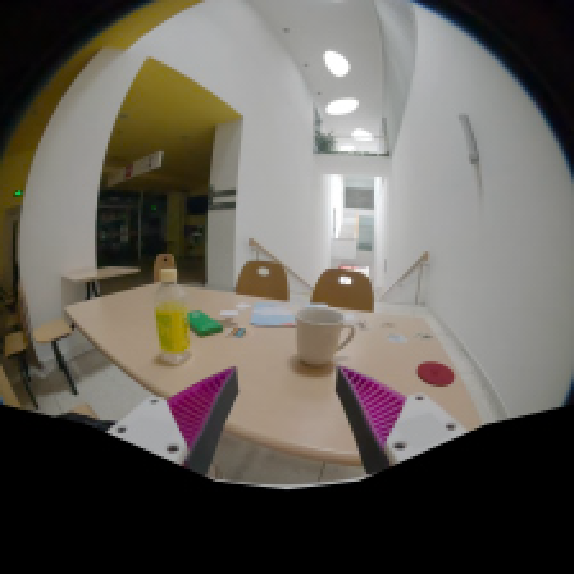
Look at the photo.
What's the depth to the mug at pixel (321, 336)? 37 cm
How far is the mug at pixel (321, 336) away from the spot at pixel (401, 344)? 26 cm
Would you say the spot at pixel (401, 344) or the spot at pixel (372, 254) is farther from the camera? The spot at pixel (372, 254)
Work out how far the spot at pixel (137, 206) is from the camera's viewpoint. 721 cm
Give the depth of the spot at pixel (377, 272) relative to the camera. 793 cm
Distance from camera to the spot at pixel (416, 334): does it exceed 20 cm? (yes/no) Yes
